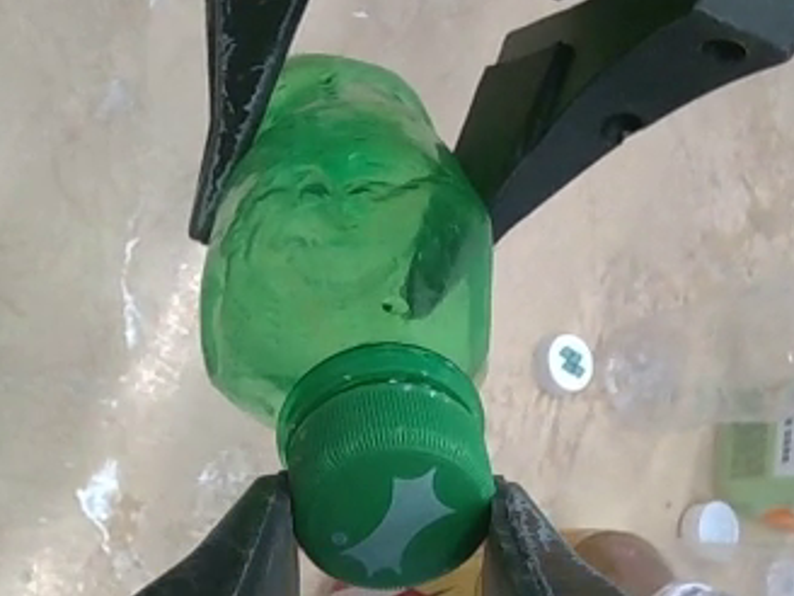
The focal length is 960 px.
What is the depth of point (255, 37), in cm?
18.2
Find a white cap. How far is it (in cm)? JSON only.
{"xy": [708, 524], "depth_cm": 51.3}
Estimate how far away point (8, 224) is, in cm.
36.0
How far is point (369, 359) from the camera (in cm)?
14.2
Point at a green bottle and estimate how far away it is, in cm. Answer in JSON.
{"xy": [347, 262], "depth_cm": 16.2}
